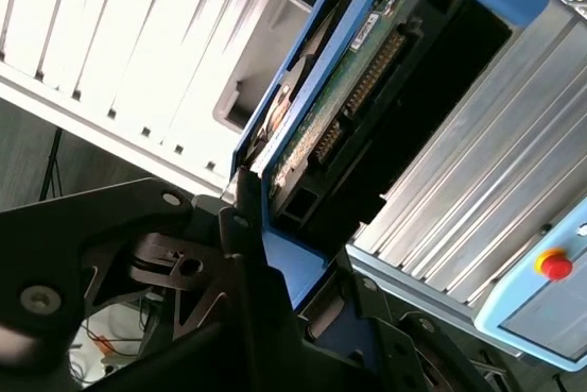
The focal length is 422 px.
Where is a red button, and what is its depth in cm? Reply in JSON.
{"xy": [555, 265], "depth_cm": 47.1}
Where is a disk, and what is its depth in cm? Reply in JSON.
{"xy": [338, 112], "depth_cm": 11.4}
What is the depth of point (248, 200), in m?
0.129
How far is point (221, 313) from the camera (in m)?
0.092
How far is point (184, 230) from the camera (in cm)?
10.8
